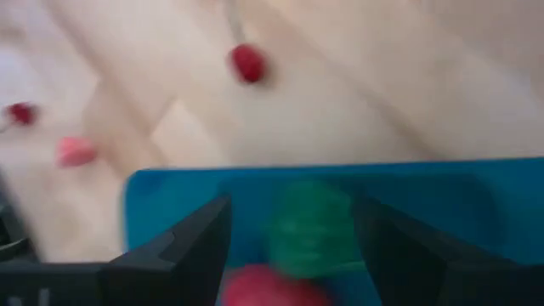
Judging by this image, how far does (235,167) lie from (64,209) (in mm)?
209

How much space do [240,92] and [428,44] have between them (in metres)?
0.112

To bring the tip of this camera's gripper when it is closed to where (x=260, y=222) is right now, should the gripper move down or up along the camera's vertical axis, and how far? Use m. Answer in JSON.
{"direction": "down", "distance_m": 0.018}

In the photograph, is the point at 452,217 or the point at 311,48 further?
the point at 311,48

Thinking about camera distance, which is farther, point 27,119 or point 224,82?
point 27,119

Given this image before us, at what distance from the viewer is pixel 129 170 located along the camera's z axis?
0.233m

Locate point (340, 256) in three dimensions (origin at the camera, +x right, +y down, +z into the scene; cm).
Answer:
(3.2, 4.6, 12.4)

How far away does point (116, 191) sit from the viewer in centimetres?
24.2

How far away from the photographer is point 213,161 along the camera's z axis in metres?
0.197

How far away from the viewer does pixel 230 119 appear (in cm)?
19.0

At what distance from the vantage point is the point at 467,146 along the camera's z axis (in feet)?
0.443

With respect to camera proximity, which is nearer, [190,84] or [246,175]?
[246,175]

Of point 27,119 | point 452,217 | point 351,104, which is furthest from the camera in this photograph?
point 27,119

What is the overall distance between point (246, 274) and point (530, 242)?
0.419 feet

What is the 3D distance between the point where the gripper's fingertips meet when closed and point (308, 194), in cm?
2.2

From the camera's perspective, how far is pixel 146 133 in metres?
0.223

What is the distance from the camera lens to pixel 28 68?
0.294 m

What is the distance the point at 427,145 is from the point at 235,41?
0.440 feet

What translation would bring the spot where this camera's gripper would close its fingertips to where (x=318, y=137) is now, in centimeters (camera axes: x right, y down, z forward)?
(1.8, -2.8, 5.6)

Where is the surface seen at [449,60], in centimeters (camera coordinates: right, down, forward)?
(8.9, -4.6, 13.6)

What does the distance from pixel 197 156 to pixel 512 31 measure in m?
0.191

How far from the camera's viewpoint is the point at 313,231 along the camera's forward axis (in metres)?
0.125

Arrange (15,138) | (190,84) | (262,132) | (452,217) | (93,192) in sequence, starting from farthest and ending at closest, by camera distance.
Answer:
(15,138) → (93,192) → (190,84) → (262,132) → (452,217)

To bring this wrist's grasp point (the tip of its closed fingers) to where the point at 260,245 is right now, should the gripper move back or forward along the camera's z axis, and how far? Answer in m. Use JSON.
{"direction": "forward", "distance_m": 0.040}

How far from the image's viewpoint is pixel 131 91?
229mm

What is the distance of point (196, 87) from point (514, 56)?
182 mm

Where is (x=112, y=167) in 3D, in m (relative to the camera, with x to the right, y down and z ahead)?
(-0.139, 0.012, 0.242)
